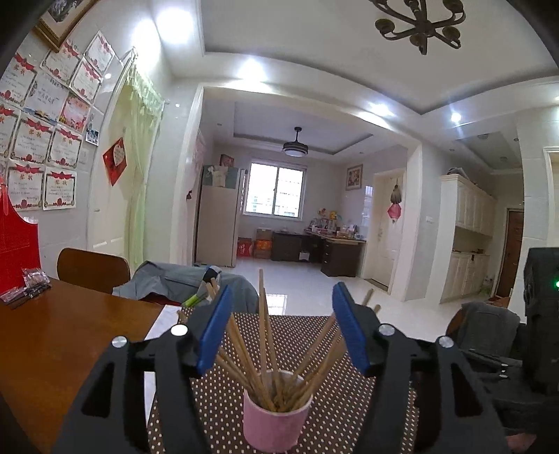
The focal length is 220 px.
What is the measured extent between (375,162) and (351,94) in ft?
6.719

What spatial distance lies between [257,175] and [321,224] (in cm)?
191.9

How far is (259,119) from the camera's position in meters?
3.434

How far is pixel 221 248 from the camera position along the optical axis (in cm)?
359.8

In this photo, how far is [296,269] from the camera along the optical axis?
418.3cm

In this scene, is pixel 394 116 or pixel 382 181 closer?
pixel 394 116

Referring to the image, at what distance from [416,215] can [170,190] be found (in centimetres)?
318.9

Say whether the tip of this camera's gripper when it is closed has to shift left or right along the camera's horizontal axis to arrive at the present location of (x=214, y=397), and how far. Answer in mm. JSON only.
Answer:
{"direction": "left", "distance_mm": 111}

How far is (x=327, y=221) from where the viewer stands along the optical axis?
200.91 inches

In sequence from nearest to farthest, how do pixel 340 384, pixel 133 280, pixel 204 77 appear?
pixel 340 384 → pixel 133 280 → pixel 204 77

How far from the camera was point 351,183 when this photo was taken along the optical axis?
4.642m

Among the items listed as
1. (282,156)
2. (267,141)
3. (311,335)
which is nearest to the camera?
(311,335)

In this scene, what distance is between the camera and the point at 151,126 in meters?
1.626

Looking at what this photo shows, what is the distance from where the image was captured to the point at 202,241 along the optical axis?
3514mm

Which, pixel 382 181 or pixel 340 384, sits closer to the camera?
pixel 340 384

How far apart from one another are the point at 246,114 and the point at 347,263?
3.260m

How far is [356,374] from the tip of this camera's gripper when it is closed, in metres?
0.387

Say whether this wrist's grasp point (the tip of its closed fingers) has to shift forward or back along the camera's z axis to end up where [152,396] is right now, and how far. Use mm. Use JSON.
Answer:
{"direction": "forward", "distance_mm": 95}

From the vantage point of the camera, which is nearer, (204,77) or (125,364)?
(125,364)

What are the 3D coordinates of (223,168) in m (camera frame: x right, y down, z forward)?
(-0.991, -1.121, 3.472)

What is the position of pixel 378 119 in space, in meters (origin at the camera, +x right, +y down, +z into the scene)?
(1.308, -1.543, 2.382)

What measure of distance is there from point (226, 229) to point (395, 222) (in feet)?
9.646

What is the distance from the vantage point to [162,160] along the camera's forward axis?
189.5cm

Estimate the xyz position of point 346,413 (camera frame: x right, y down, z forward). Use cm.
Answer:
(11.0, 30.1, 25.5)

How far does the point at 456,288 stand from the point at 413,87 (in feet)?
10.260

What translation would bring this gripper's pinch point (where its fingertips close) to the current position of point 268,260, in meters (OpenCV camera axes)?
(-0.273, 0.534, 4.522)

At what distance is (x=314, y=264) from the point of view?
4.741m
